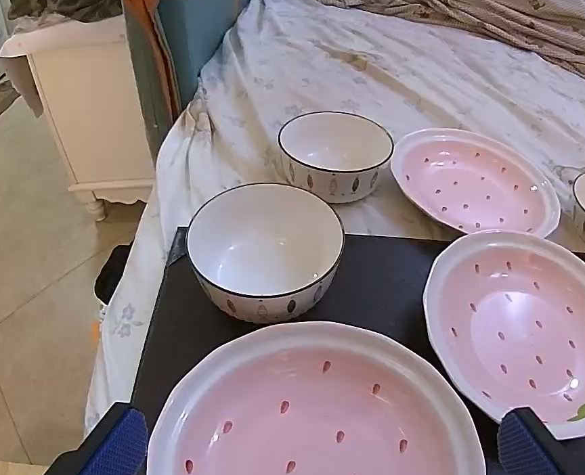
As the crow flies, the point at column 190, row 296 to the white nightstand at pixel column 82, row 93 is 67.0 centimeters.
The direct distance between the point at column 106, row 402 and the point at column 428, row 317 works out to 24.3 centimeters.
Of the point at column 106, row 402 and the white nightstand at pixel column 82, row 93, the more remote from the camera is the white nightstand at pixel column 82, row 93.
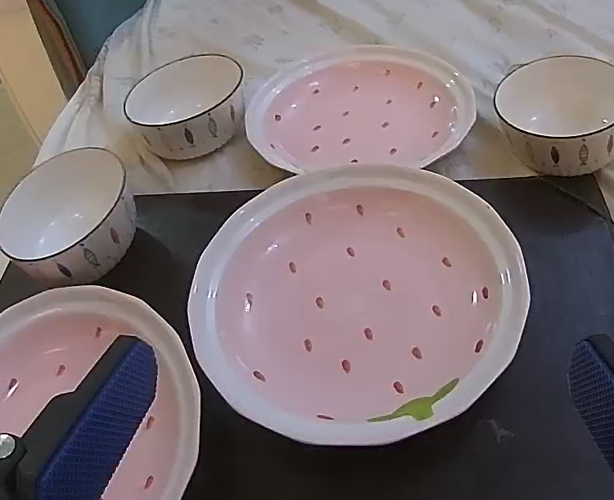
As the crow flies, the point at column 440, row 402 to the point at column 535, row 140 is 20.0 centimeters.
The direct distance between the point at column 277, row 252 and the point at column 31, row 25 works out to 77.3 centimeters.
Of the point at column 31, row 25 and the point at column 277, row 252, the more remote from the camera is the point at column 31, row 25.
